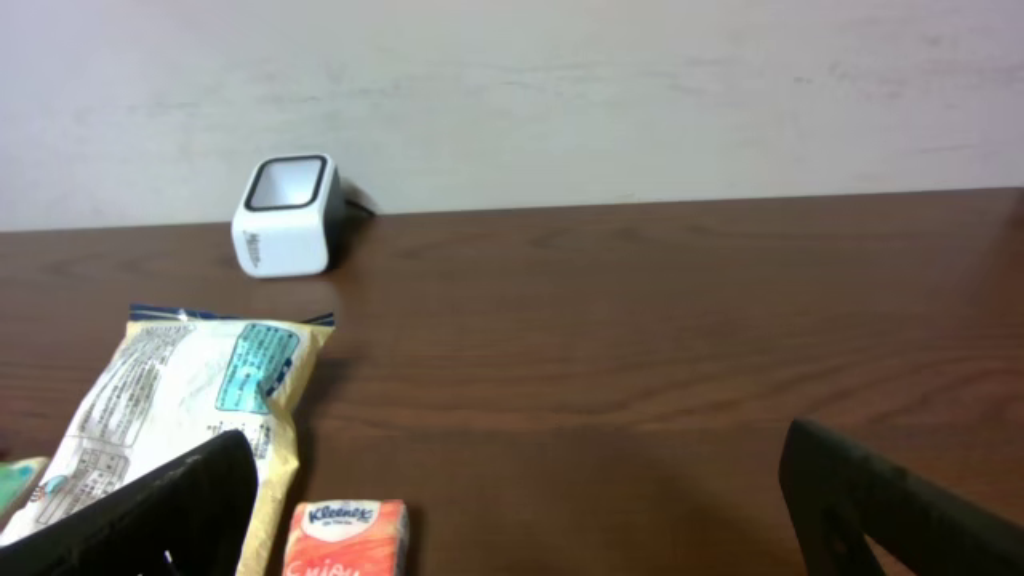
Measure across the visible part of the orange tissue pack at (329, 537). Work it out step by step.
Physical span ≈ 5.2 cm
Opposite edges: (288, 537), (407, 537)
Apparent span = 407 - 288 = 119 px
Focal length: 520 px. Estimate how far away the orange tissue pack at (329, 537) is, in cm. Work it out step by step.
Depth = focal length * physical span / apparent span = 520 * 5.2 / 119 = 22.7 cm
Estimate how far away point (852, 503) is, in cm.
7.7
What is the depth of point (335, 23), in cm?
51.7
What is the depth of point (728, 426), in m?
0.310
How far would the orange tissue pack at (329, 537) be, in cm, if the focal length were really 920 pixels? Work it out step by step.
Depth = focal length * physical span / apparent span = 920 * 5.2 / 119 = 40.2 cm
